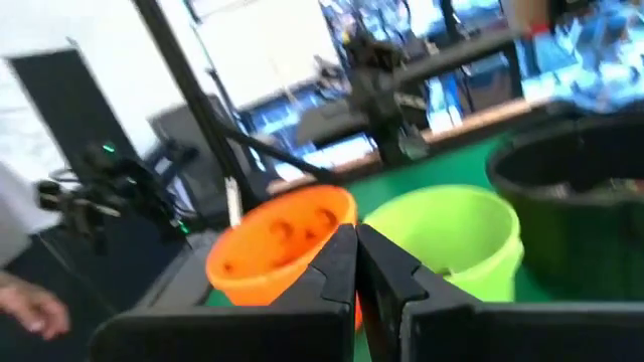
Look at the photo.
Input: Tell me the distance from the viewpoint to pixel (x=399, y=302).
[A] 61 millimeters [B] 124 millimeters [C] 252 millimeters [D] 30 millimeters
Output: [A]
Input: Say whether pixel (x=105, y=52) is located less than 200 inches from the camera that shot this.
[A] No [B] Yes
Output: [B]
